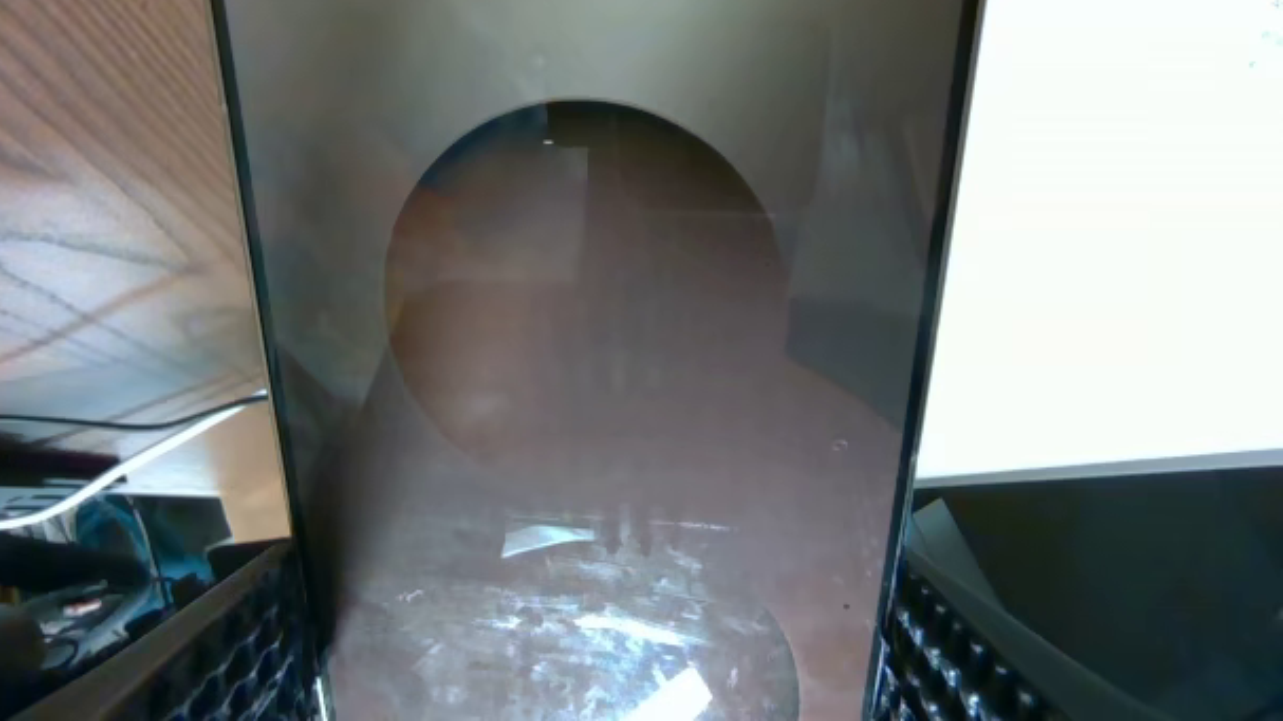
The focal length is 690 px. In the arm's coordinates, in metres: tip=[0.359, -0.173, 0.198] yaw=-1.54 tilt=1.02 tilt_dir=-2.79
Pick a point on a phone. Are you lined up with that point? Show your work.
Phone: pixel (597, 383)
Going straight down, the gripper lands at: (605, 584)
Error right in the picture ≈ 0.011 m
Error up in the picture ≈ 0.019 m
Picture right, in the arm's axes = (cos(yaw), sin(yaw)) = (cos(-1.54), sin(-1.54)) = (0.031, -1.000)
Picture up, in the arm's axes = (-sin(yaw), cos(yaw)) = (1.000, 0.031)
Move = error right * picture right + error up * picture up = 0.011 * (0.031, -1.000) + 0.019 * (1.000, 0.031) = (0.019, -0.010) m
Goal = tip + move = (0.359, -0.173) + (0.019, -0.010) = (0.378, -0.183) m
Distance to move = sqrt(0.019^2 + (-0.010)^2) = 0.021 m
Lined up (within 0.02 m)? 0.021 >= 0.02, so no
